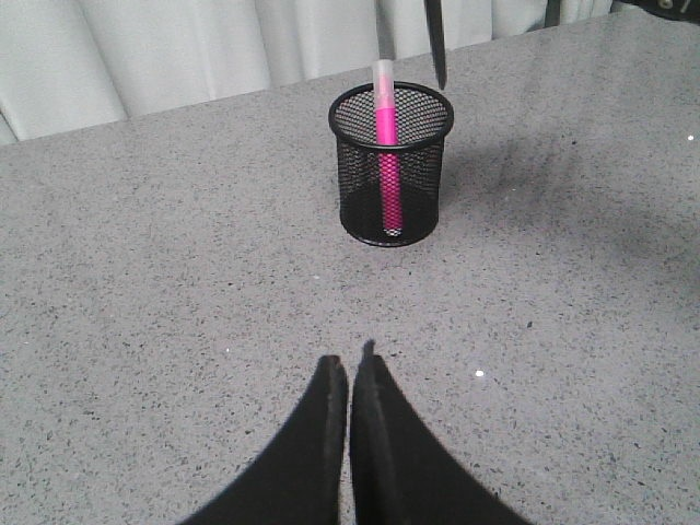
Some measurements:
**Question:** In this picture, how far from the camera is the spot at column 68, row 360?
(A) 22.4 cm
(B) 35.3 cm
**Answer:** B

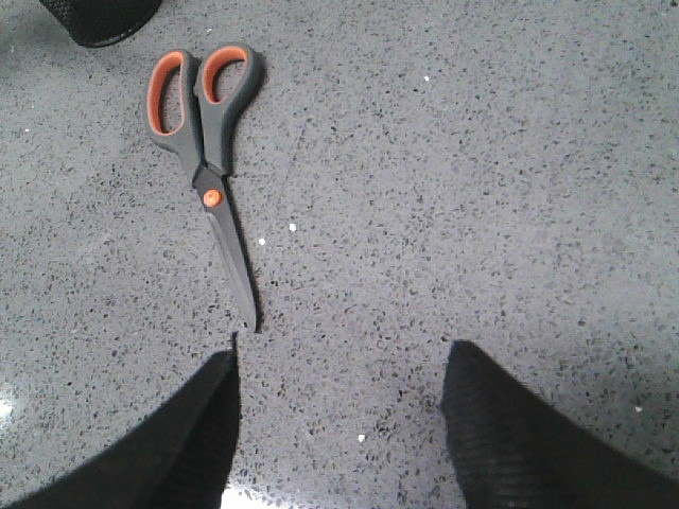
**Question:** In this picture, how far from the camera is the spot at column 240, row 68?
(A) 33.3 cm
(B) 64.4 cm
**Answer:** A

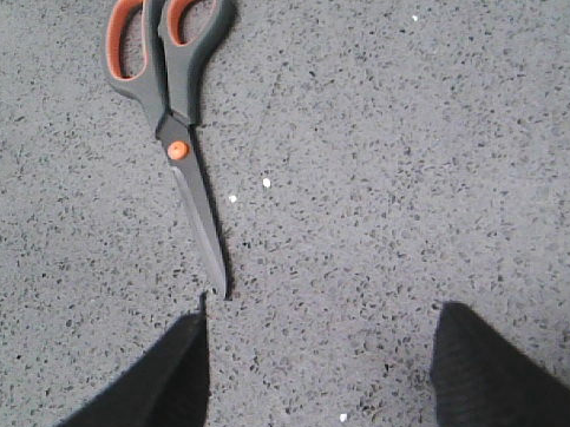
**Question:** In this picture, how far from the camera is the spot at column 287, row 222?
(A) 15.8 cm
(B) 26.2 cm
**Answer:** B

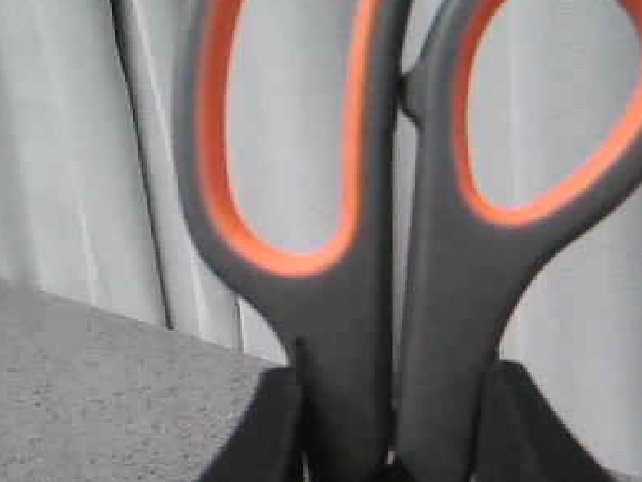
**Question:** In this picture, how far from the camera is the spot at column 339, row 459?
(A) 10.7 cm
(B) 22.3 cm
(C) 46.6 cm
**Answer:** A

